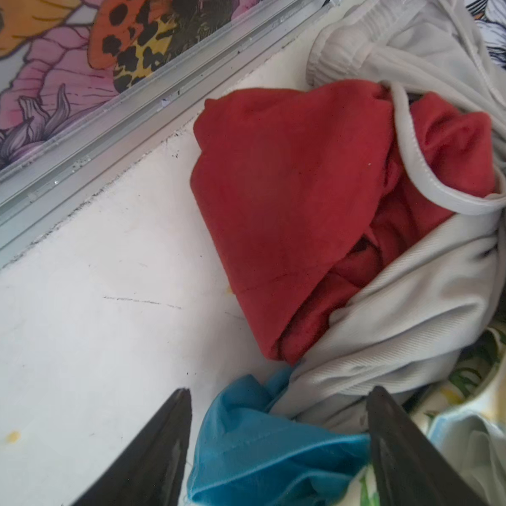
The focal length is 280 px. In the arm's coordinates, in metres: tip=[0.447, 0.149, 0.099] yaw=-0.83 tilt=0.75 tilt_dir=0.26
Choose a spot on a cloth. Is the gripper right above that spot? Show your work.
Cloth: at (289, 197)
Spot straight below the gripper: (223, 361)
Error right in the image ≈ 0.014 m
Error up in the image ≈ 0.076 m
Image right, in the arm's axes = (cos(yaw), sin(yaw)) = (cos(-0.83), sin(-0.83)) = (0.675, -0.738)
Image up, in the arm's axes = (-sin(yaw), cos(yaw)) = (0.738, 0.675)
Move = error right × image right + error up × image up = 0.014 × (0.675, -0.738) + 0.076 × (0.738, 0.675) = (0.066, 0.041) m
New position = tip + move = (0.447, 0.149) + (0.066, 0.041) = (0.513, 0.190) m
Length of the move = √(0.066² + 0.041²) = 0.078 m
Lined up (within 0.02 m)? 0.078 ≥ 0.02, so no
